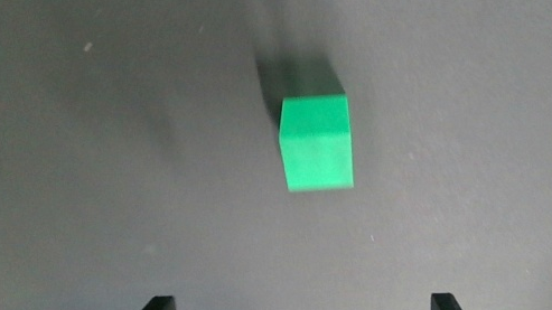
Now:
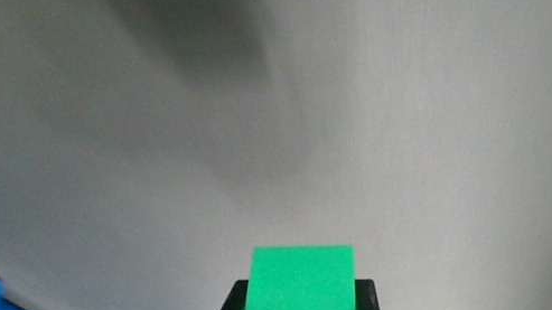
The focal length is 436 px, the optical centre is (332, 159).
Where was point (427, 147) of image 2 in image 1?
out of view
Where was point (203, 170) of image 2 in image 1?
out of view
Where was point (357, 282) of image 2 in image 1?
on the gripper
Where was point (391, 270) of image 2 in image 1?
out of view
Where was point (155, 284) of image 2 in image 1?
out of view
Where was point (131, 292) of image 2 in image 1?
out of view
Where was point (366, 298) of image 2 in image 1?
on the gripper
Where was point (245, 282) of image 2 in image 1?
on the gripper
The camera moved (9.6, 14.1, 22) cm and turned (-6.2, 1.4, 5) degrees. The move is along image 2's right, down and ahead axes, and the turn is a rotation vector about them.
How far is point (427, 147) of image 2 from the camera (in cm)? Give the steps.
Match in image 1: out of view, so can't triangulate
Estimated depth: about 23.9 cm
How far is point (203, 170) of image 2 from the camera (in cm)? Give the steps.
Match in image 1: out of view, so can't triangulate
Estimated depth: about 23.3 cm
